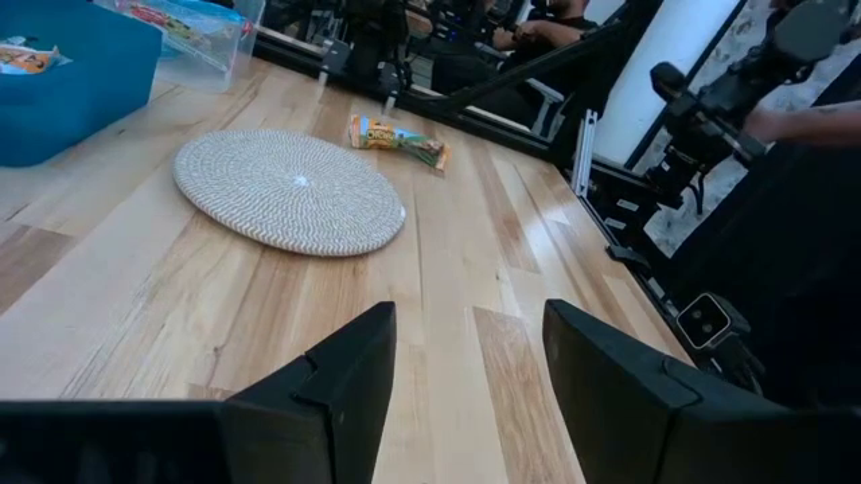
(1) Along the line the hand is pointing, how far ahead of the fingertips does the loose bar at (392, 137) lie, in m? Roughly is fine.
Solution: 0.44
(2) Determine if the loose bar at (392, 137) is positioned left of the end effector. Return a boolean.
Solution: true
